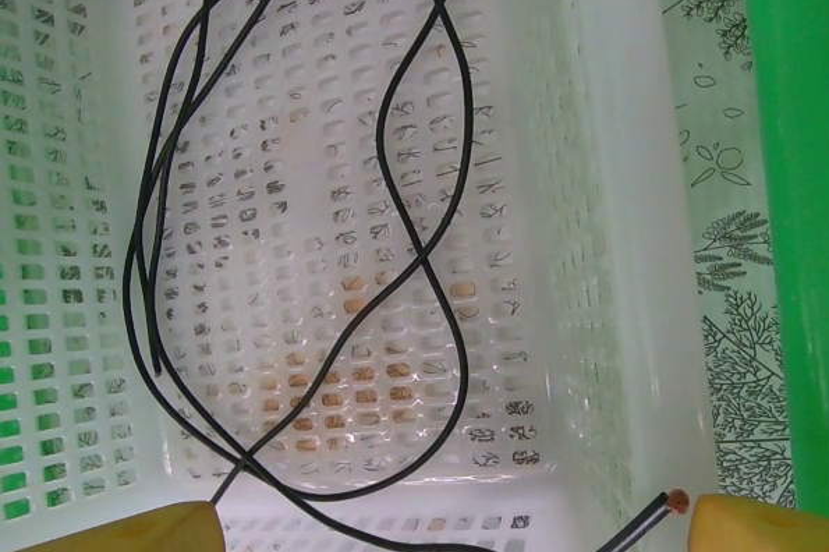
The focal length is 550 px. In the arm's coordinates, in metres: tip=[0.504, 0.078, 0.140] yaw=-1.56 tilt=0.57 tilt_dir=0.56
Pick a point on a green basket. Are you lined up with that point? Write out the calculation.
Green basket: at (828, 156)
Going straight down, the gripper lands at: (549, 423)
Error right in the image: about 0.065 m
Error up in the image: about 0.064 m
Image right, in the arm's axes = (cos(yaw), sin(yaw)) = (cos(-1.56), sin(-1.56)) = (0.011, -1.000)
Image up, in the arm's axes = (-sin(yaw), cos(yaw)) = (1.000, 0.011)
Move = error right * image right + error up * image up = 0.065 * (0.011, -1.000) + 0.064 * (1.000, 0.011) = (0.065, -0.064) m
New position = tip + move = (0.504, 0.078) + (0.065, -0.064) = (0.569, 0.014) m
Distance to move = sqrt(0.065^2 + (-0.064)^2) = 0.091 m
Lined up (within 0.02 m)? 0.091 >= 0.02, so no
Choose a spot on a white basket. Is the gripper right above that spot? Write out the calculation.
White basket: at (564, 265)
Going straight down, the gripper lands at: (549, 423)
Error right in the image: about 0.010 m
Error up in the image: about 0.056 m
Image right, in the arm's axes = (cos(yaw), sin(yaw)) = (cos(-1.56), sin(-1.56)) = (0.011, -1.000)
Image up, in the arm's axes = (-sin(yaw), cos(yaw)) = (1.000, 0.011)
Move = error right * image right + error up * image up = 0.010 * (0.011, -1.000) + 0.056 * (1.000, 0.011) = (0.056, -0.009) m
New position = tip + move = (0.504, 0.078) + (0.056, -0.009) = (0.560, 0.069) m
Distance to move = sqrt(0.056^2 + (-0.009)^2) = 0.057 m
Lined up (within 0.02 m)? 0.057 >= 0.02, so no
